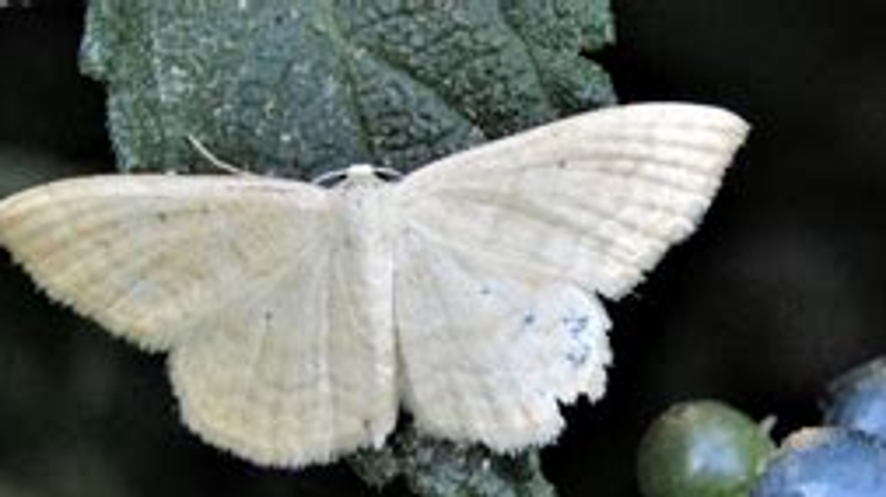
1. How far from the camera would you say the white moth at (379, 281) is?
approx. 0.209 metres
